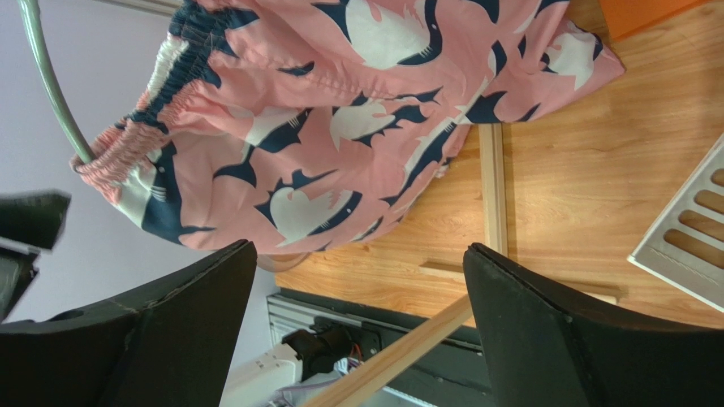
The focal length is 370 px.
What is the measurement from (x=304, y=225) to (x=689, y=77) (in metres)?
0.42

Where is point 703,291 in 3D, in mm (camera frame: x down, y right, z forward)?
(80, 311, 324)

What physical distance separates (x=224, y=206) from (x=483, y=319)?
9.69 inches

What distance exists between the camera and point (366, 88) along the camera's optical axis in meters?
0.30

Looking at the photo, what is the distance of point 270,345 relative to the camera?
1003 mm

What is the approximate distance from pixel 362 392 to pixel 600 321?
26.4cm

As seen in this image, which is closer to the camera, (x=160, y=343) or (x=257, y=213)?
(x=160, y=343)

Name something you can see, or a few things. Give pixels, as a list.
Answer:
- shorts (340, 110)

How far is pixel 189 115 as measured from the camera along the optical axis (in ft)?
0.78

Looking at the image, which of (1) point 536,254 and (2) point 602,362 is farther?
(1) point 536,254

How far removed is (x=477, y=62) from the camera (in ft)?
1.05

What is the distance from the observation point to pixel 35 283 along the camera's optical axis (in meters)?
0.68

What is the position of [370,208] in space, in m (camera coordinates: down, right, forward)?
(0.007, 0.015, 0.441)

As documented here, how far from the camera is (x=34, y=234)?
0.972 feet

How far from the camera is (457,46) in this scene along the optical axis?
11.75 inches

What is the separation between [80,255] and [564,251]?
863mm

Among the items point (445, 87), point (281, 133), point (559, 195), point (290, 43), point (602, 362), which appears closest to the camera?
point (602, 362)

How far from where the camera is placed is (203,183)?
0.28m
